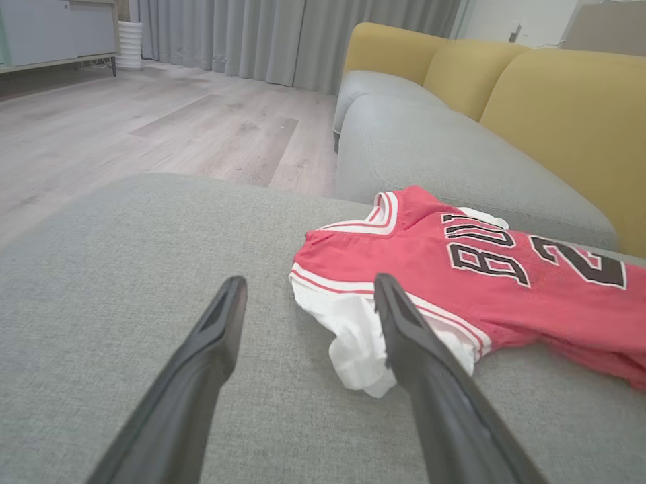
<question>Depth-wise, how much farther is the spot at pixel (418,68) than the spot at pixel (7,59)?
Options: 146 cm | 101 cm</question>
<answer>101 cm</answer>
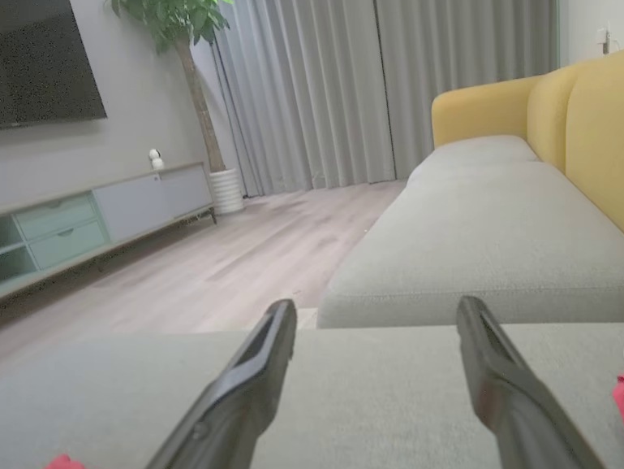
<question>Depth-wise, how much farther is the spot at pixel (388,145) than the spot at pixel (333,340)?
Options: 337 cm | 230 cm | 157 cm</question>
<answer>337 cm</answer>
